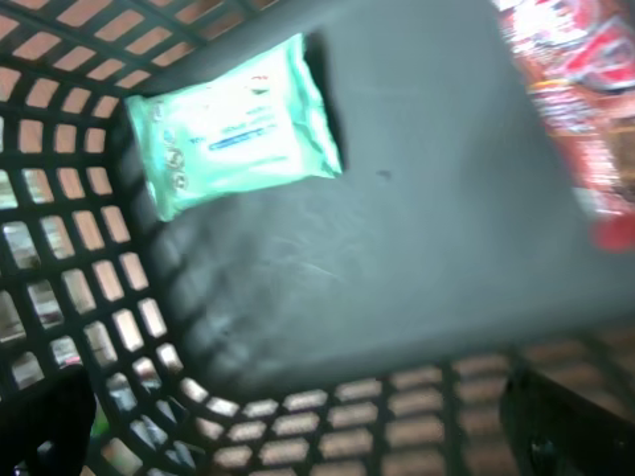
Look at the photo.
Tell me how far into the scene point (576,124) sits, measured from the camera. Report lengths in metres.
Close to 0.224 metres.

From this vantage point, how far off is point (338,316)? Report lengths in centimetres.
It's 28.1 centimetres away.

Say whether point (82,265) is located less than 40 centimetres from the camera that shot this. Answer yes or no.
Yes

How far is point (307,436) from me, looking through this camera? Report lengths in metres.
Approximately 0.236 metres.

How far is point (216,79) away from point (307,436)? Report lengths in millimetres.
They're about 216 millimetres apart.

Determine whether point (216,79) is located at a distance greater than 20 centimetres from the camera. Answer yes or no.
Yes

